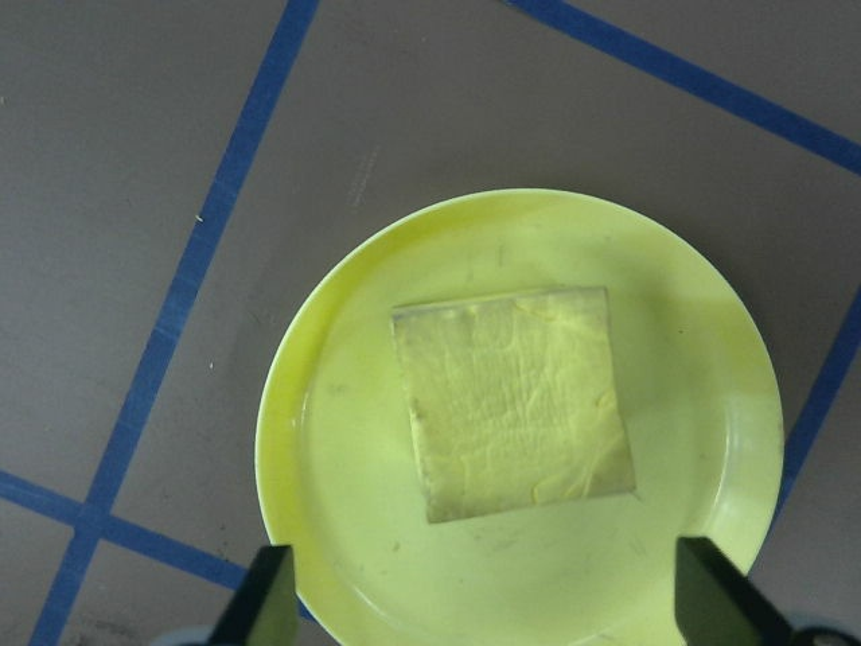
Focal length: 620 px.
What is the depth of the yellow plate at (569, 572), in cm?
22.1
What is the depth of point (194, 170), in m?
0.22
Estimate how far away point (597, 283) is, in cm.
22.9
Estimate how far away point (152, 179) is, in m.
0.22
